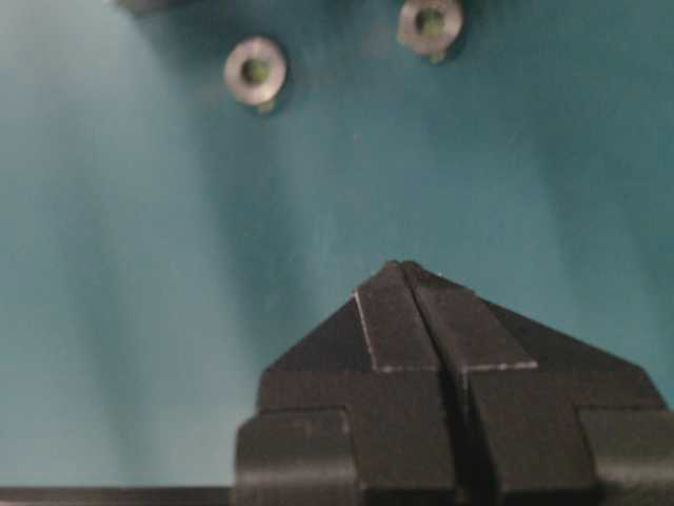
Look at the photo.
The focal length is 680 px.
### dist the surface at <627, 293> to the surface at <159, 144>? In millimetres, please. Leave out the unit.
196

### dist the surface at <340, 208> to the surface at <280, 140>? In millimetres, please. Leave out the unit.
36

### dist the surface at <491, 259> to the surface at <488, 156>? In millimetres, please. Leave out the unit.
41

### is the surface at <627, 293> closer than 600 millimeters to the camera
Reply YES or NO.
YES.

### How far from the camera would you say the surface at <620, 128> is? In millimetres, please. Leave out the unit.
265

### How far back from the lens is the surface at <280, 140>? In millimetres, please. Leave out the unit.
275

